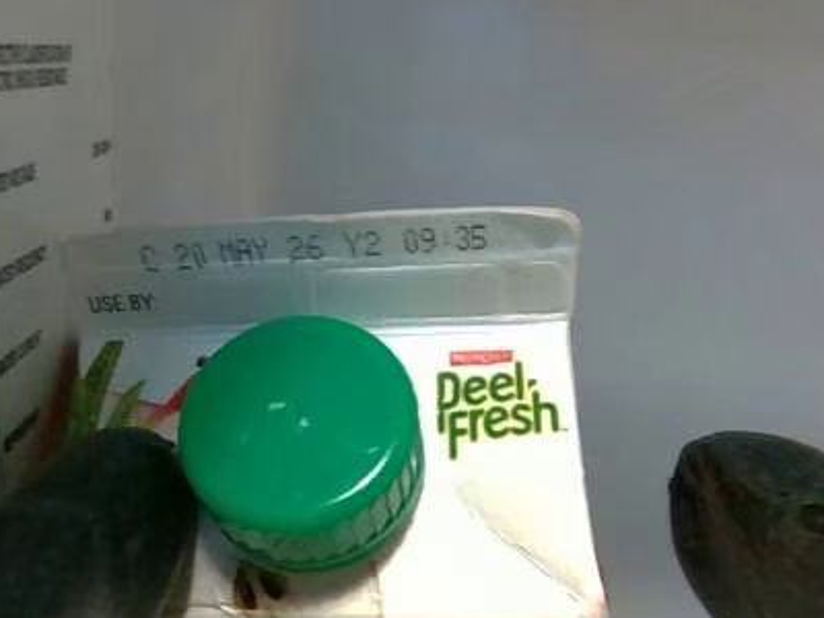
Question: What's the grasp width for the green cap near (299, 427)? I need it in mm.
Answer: 24

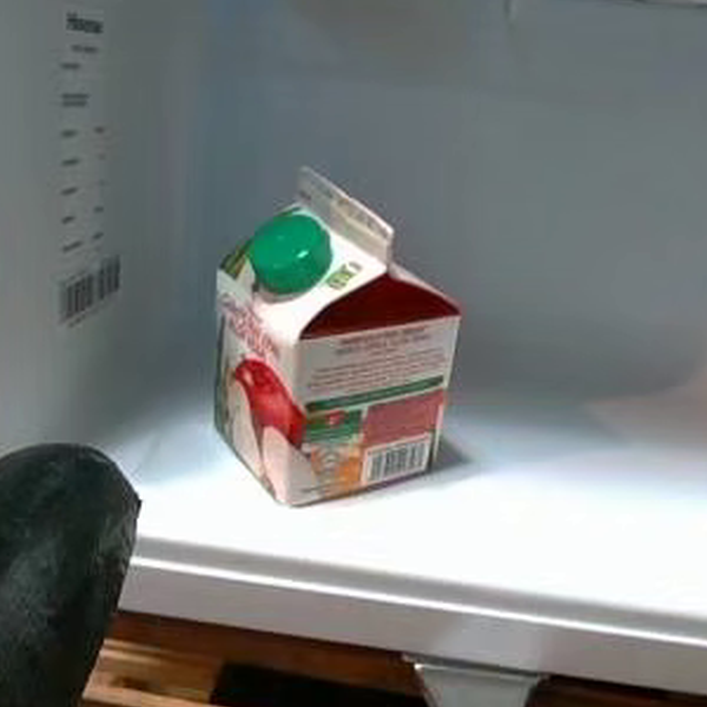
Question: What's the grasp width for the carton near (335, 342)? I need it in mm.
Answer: 92

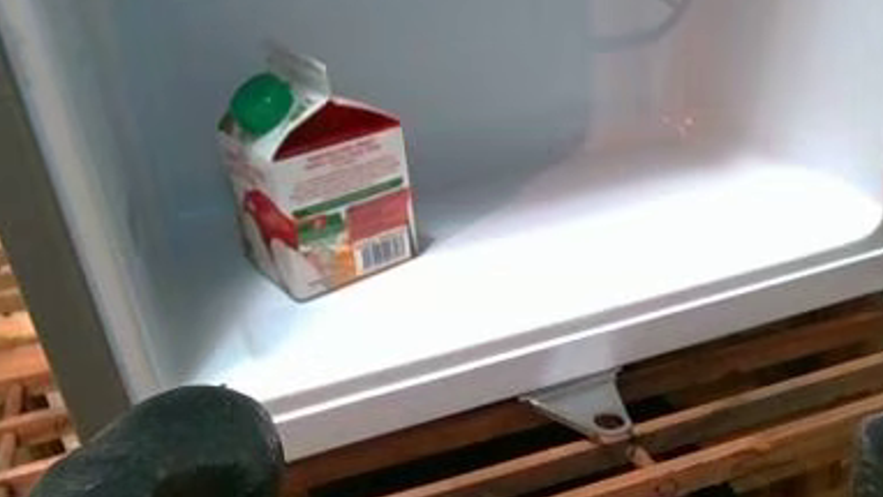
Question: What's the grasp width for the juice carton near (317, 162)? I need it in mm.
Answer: 82

